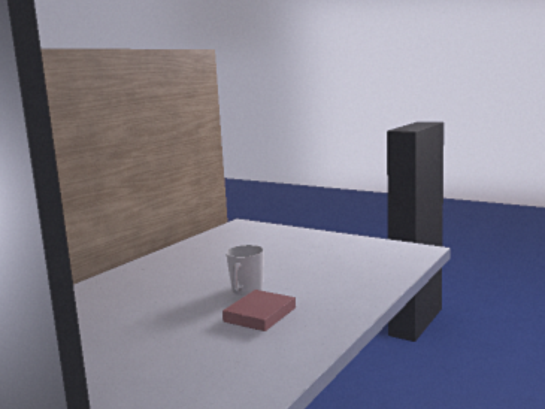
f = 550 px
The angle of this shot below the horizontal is 14 deg.
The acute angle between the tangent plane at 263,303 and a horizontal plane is 0 deg.
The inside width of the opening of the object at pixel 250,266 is 7 centimetres.
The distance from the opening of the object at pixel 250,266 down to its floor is 8 centimetres.
